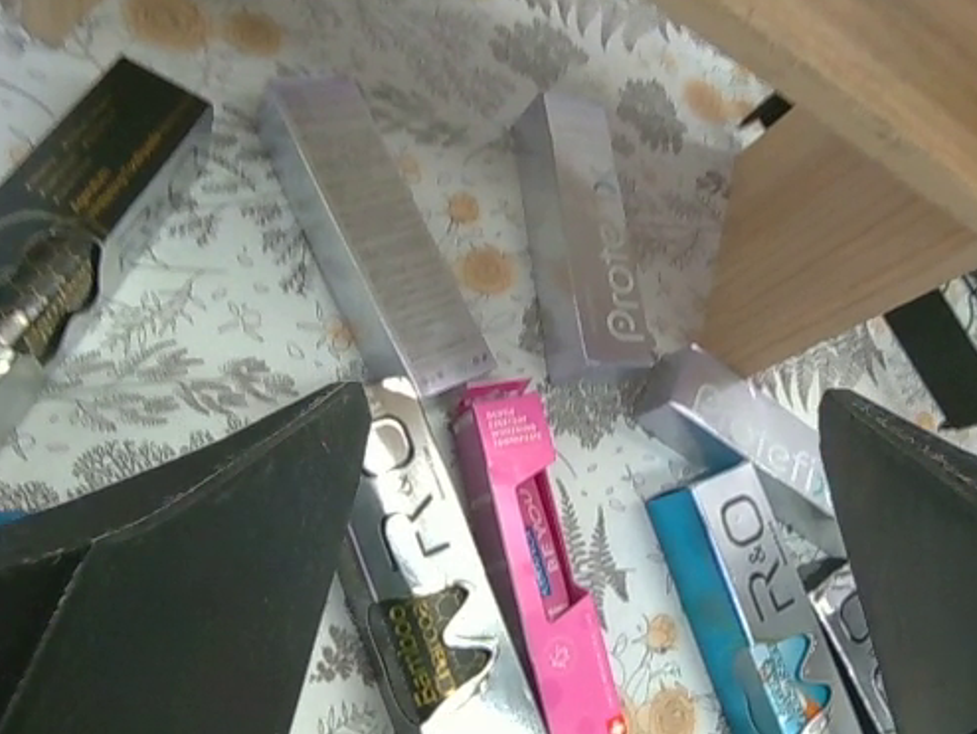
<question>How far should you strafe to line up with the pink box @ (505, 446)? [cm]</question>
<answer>4.2 cm left.</answer>
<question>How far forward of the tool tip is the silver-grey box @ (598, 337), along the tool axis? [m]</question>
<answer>0.166 m.</answer>
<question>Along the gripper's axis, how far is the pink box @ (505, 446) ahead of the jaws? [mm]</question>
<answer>99 mm.</answer>
